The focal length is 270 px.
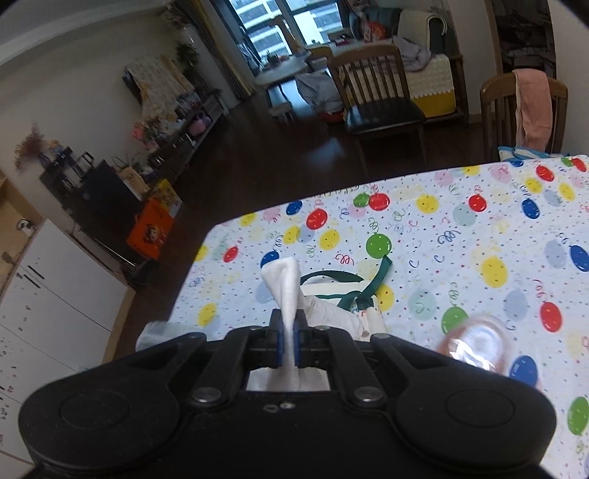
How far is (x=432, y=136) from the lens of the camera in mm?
1617

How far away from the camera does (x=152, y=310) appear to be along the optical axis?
1797 mm

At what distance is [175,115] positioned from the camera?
10.223 feet

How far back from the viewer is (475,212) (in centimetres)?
39.3

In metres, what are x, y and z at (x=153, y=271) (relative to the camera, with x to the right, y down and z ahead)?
(-1.137, 0.161, 2.097)

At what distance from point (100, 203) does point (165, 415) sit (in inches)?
93.78

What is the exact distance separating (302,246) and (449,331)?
0.995 feet

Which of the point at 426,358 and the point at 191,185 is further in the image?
the point at 191,185

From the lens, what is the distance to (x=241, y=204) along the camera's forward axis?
6.932 feet

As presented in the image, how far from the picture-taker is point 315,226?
536mm

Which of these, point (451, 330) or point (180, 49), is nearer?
point (451, 330)

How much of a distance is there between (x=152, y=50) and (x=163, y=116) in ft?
4.217

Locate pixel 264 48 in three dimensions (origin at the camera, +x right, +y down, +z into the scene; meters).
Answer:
(-0.426, -3.496, 3.740)

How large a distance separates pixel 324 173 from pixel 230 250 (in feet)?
4.839

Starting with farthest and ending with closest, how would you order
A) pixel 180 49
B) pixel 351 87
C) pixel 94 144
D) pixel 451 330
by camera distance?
pixel 180 49
pixel 94 144
pixel 351 87
pixel 451 330

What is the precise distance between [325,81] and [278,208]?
197.7cm

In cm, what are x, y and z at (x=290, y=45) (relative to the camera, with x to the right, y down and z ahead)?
(2.1, -332.3, 349.1)

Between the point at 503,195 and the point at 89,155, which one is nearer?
the point at 503,195

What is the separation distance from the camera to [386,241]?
0.443 m

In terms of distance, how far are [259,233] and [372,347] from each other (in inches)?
20.42

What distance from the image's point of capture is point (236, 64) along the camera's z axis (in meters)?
3.836

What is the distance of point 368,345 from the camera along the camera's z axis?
0.092 meters

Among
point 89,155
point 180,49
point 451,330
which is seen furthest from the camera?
point 180,49
